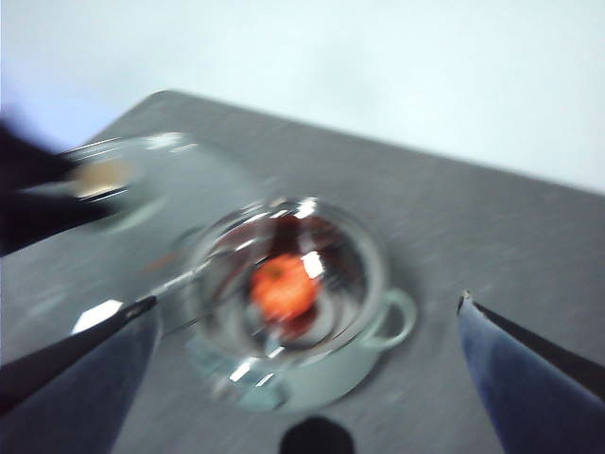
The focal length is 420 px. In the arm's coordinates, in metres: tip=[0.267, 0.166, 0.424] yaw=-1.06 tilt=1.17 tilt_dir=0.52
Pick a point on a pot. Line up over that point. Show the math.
Pot: at (301, 363)
Spot straight below the gripper: below the picture
Error right in the picture ≈ -0.013 m
Error up in the picture ≈ 0.124 m
Picture right, in the arm's axes = (cos(yaw), sin(yaw)) = (cos(-1.06), sin(-1.06)) = (0.489, -0.872)
Picture up, in the arm's axes = (-sin(yaw), cos(yaw)) = (0.872, 0.489)
Move = error right * picture right + error up * picture up = -0.013 * (0.489, -0.872) + 0.124 * (0.872, 0.489) = (0.102, 0.072) m
Goal = tip + move = (0.267, 0.166) + (0.102, 0.072) = (0.369, 0.238) m
Distance to move = sqrt(0.102^2 + 0.072^2) = 0.125 m
Already lined up (within 0.02 m)? 0.125 >= 0.02, so no
